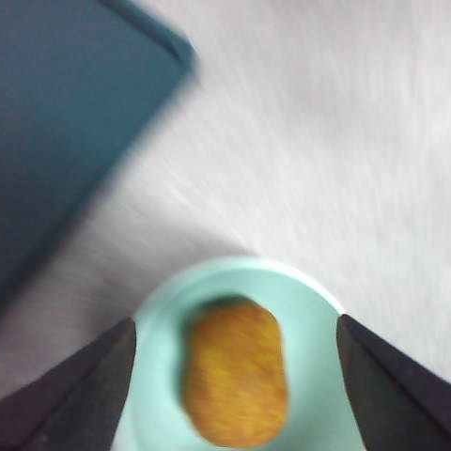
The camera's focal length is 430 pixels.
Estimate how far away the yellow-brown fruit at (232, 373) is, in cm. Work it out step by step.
True size ~ 5.1 cm
Edge pixels: (183, 373), (285, 373)
Size in the image = 285 - 183 = 102 px
Depth = focal length * true size / size in the image = 430 * 5.1 / 102 = 21.5 cm
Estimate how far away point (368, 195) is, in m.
0.30
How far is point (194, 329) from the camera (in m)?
0.22
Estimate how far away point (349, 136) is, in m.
0.31
